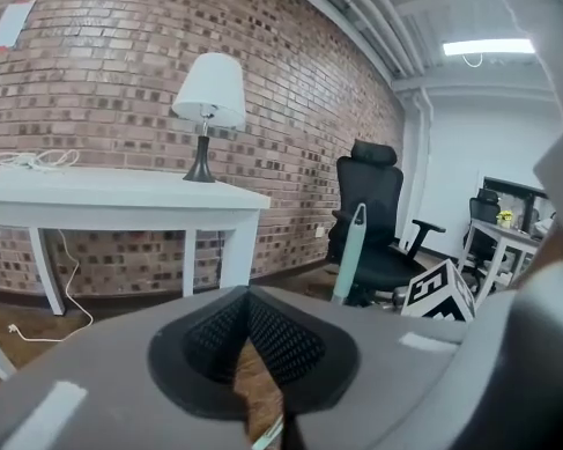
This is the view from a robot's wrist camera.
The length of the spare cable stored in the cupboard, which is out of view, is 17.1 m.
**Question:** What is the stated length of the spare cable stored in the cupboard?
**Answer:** 17.1 m

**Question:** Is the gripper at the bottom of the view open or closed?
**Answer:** The gripper's two dark fingers appear to be open, with a gap between them.

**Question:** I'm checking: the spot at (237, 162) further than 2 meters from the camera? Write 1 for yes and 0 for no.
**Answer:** 0

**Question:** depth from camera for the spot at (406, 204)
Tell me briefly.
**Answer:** The camera depth at the spot at (406, 204) is 2.834 meters.

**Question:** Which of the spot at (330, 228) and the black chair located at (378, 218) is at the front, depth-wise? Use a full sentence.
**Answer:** For the spot at (330, 228) versus the black chair located at (378, 218), closer to the camera is the black chair located at (378, 218).

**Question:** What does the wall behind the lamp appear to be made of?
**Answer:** The wall appears to be made of brick.

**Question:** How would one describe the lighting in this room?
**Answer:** Bright indoor lighting.

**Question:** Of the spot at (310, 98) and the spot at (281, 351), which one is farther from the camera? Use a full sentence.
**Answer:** Of the spot at (281, 351) and the spot at (310, 98), the more remote from the camera is the spot at (310, 98).

